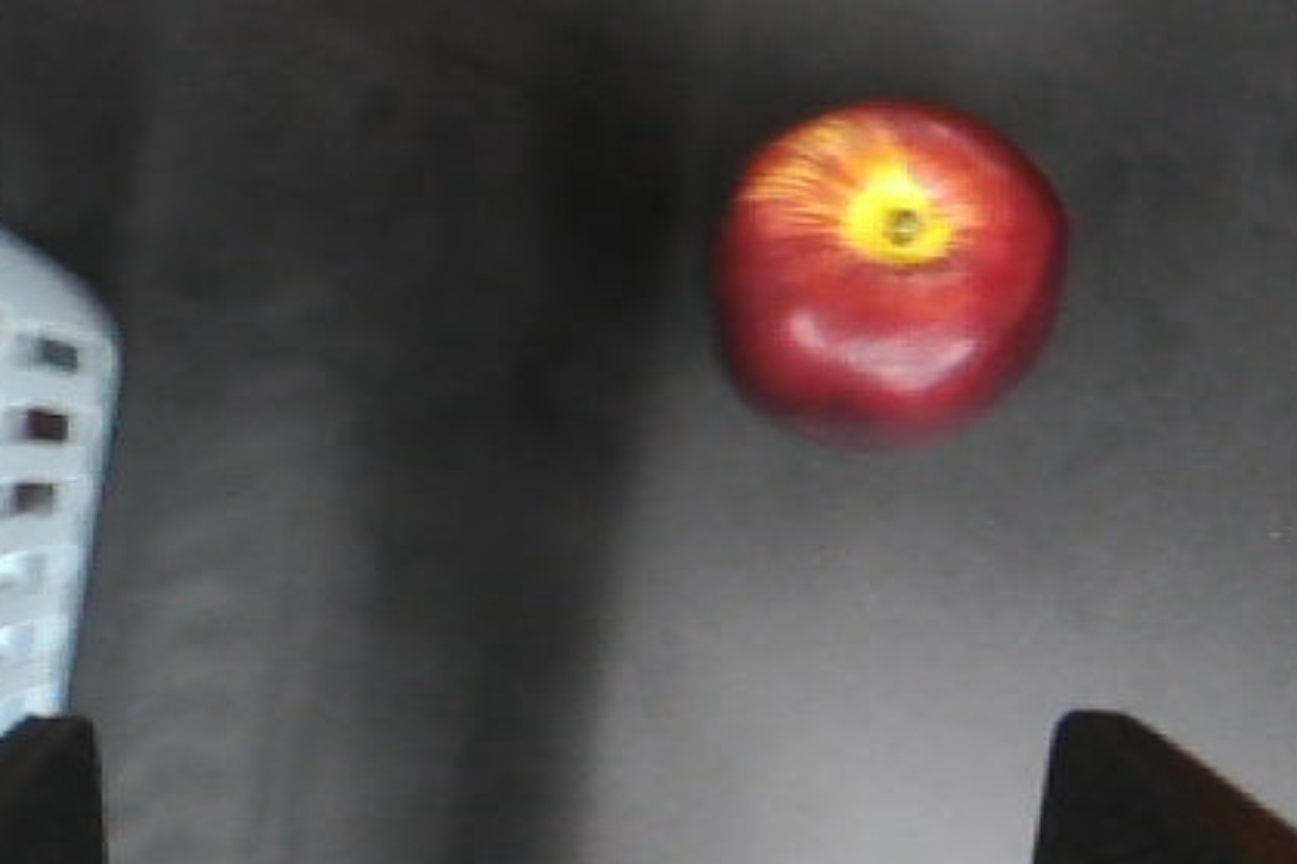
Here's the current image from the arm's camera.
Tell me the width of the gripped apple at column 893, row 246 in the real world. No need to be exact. 0.07 meters
